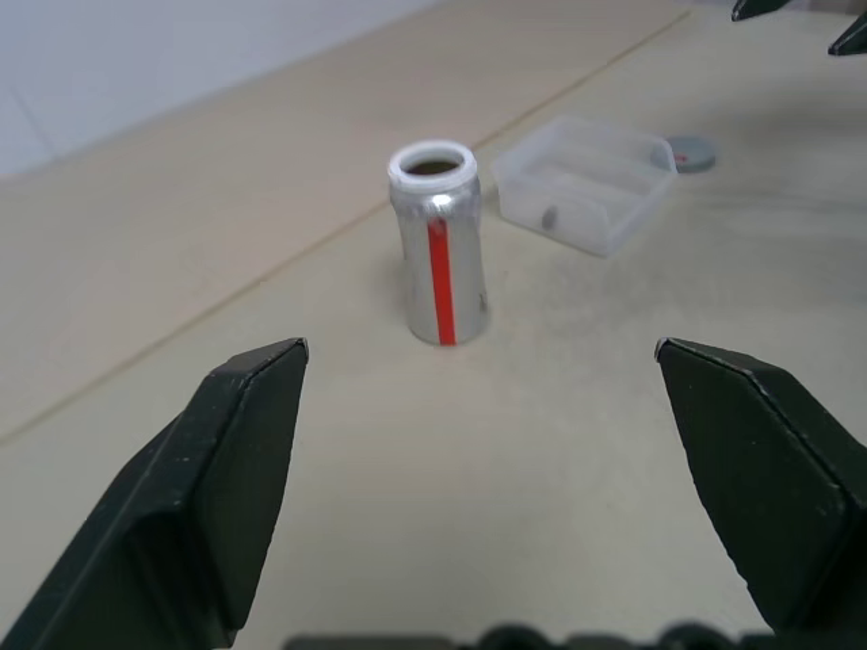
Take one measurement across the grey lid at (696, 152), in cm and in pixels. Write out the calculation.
True size ≈ 3.2 cm
Edge pixels: (673, 156), (713, 150)
Size in pixels = √((713 - 673)² + (156 - 150)²) = 40 px
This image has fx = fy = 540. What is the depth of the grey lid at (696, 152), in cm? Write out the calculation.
Distance = focal length × true size / size in pixels = 540 × 3.2 / 40 = 43.2 cm
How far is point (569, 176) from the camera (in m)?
0.417
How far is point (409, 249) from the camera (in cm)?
27.4
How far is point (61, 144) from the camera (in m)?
0.548
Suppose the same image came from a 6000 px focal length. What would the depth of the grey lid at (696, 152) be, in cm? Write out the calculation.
Distance = focal length × true size / size in pixels = 6000 × 3.2 / 40 = 480.0 cm
